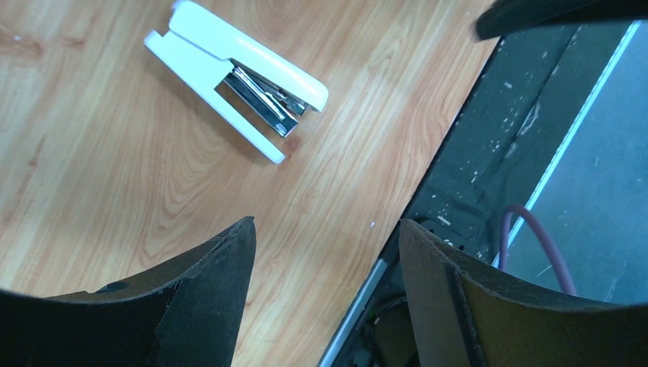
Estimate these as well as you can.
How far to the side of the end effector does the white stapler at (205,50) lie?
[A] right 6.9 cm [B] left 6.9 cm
[B] left 6.9 cm

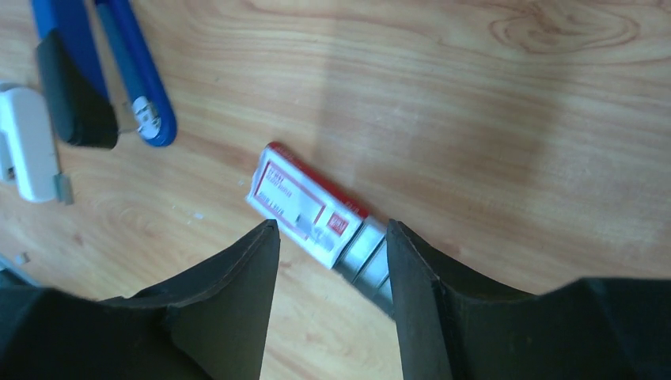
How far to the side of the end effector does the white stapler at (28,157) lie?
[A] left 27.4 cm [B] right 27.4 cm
[A] left 27.4 cm

